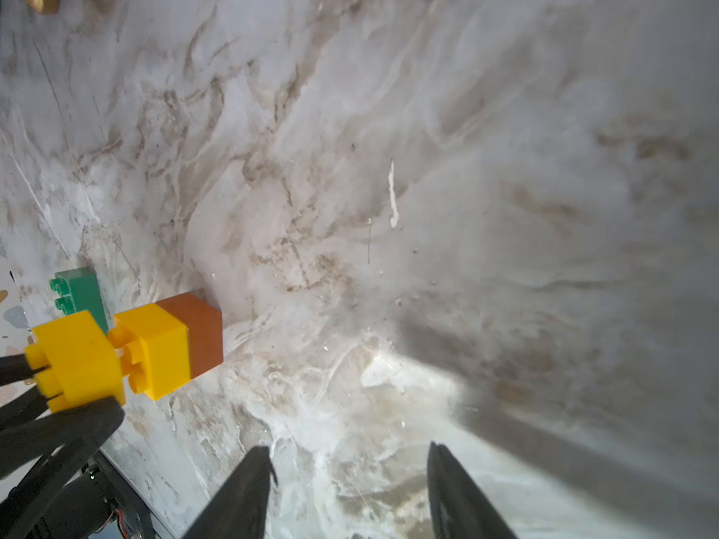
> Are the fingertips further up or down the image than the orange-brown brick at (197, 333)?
The fingertips are further down in the image.
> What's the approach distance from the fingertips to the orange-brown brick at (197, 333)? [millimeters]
Roughly 70 mm ahead of the tips.
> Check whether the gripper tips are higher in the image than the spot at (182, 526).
Yes.
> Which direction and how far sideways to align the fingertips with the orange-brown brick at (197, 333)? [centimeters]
Approximately 7.9 cm to the left.
